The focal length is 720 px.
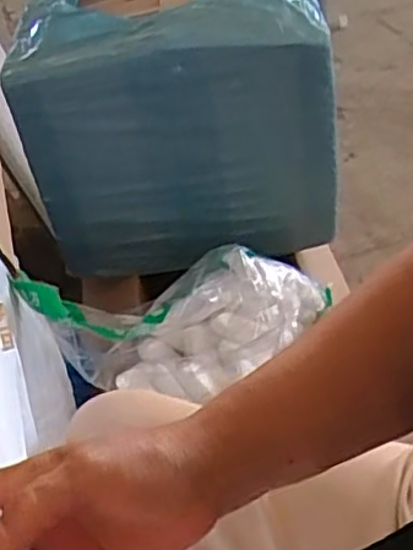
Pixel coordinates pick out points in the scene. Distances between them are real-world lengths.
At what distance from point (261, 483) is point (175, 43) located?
63.9 centimetres

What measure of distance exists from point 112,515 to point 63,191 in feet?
2.299

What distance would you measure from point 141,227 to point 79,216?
92 millimetres

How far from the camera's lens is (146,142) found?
3.118 feet

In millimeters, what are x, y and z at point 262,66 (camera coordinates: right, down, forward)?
(72, -263, 901)

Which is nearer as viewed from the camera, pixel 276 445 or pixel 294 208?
pixel 276 445

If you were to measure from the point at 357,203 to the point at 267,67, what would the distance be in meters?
0.788

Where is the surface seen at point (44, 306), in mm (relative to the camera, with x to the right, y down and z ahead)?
(-172, 33, 771)

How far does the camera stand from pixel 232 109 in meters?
0.933

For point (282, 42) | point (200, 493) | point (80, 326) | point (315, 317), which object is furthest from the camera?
point (315, 317)

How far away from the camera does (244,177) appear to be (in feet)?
3.304

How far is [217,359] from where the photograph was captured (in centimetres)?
91.7

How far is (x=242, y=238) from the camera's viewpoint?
107.7cm

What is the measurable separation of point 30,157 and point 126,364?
0.995 ft

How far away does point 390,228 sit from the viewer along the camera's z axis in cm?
156.6

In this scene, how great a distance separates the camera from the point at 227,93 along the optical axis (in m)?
0.916

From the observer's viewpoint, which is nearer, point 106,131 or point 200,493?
point 200,493

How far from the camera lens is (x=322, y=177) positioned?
102.8cm

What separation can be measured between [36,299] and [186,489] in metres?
0.453

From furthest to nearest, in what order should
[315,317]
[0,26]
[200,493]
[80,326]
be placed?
[0,26] > [315,317] > [80,326] > [200,493]

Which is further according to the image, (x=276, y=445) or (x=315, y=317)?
(x=315, y=317)

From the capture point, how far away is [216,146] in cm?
96.7

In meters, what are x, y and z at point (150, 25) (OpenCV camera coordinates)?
(-0.072, -0.322, 0.909)
